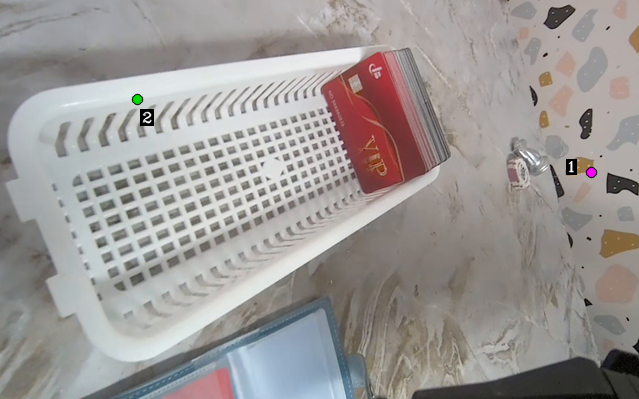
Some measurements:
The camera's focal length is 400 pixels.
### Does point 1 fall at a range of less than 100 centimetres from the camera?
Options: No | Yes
Yes

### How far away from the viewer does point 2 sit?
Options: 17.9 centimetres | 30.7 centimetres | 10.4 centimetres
17.9 centimetres

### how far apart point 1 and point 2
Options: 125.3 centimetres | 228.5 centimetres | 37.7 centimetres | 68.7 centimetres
68.7 centimetres

